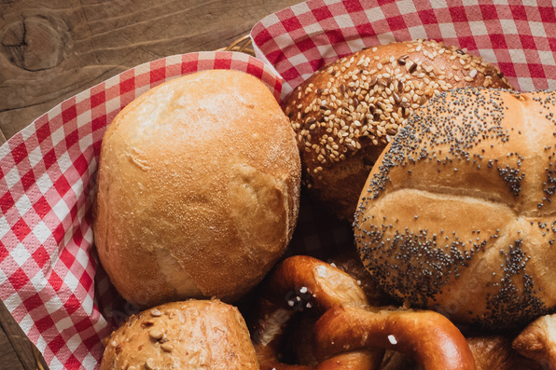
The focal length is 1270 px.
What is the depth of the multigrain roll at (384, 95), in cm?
49.9
